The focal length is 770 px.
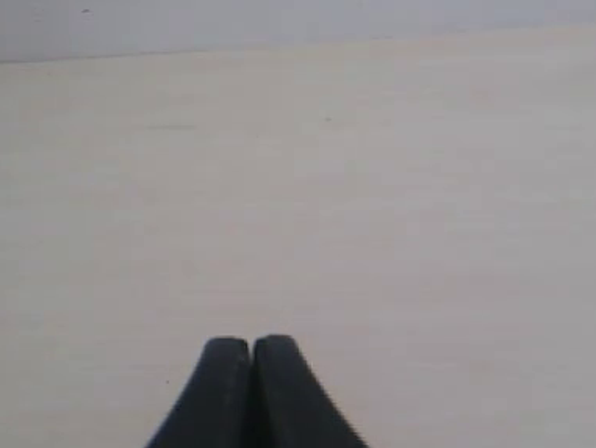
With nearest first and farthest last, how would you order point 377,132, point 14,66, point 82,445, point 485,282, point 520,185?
point 82,445 → point 485,282 → point 520,185 → point 377,132 → point 14,66

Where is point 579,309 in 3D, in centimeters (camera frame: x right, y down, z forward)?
(14.0, 4.2, 40.2)

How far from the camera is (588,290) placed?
1.356 feet

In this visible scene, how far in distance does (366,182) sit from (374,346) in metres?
0.145

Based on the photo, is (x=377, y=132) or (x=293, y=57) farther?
(x=293, y=57)

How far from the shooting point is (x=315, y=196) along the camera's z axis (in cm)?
48.6

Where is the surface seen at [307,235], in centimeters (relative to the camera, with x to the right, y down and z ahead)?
(0.5, 0.7, 45.2)

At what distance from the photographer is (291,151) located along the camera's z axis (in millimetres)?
531

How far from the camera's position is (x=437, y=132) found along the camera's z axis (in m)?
0.550

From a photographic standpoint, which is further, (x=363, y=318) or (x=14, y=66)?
(x=14, y=66)

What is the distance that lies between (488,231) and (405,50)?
10.22 inches

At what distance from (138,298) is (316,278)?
0.097 metres

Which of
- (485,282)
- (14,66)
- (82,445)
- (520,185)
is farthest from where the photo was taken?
(14,66)

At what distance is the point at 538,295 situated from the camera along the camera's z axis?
0.410 metres

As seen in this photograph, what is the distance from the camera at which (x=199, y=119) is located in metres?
0.571

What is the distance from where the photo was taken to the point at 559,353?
377mm

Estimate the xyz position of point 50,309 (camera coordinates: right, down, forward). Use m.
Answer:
(-0.130, 0.045, 0.402)

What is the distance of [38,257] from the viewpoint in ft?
1.433

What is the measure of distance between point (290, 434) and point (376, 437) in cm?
25.9

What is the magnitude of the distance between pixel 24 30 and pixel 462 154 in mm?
396

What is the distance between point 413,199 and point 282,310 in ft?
0.420

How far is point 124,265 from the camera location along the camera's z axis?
16.99 inches

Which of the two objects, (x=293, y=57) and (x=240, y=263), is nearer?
(x=240, y=263)
